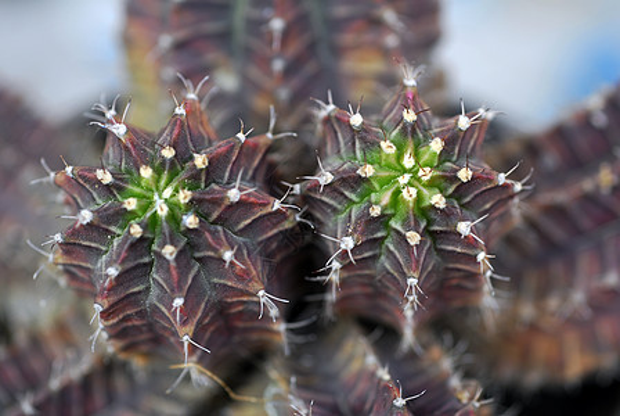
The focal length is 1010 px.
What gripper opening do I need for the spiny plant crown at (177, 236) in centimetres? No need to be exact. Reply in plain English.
The spiny plant crown at (177, 236) has a width of 4 centimeters.
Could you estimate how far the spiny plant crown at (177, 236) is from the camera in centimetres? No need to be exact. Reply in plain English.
The spiny plant crown at (177, 236) lies at roughly 17 centimeters from the camera.
